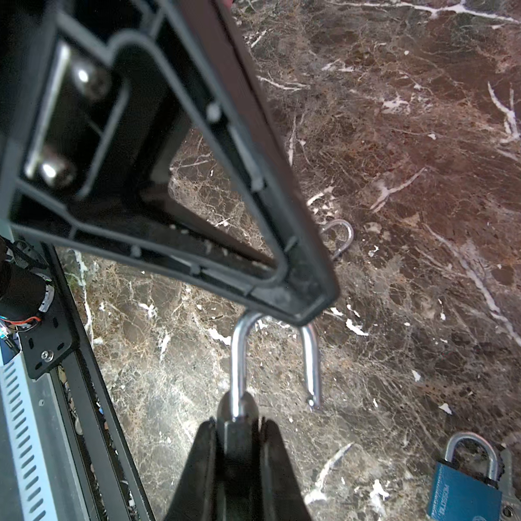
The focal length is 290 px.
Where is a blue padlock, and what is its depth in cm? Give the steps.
Pixel: (464, 498)
Edge pixels: (434, 476), (497, 476)
Size in pixels = 497 - 434 = 63 px
Real size ≈ 4.4 cm
Depth = focal length × real size / size in pixels = 290 × 4.4 / 63 = 20.3 cm
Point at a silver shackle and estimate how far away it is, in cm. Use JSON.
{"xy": [239, 342], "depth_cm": 8.5}
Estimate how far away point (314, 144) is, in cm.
36.9
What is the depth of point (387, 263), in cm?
28.6
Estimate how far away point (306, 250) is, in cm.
6.4
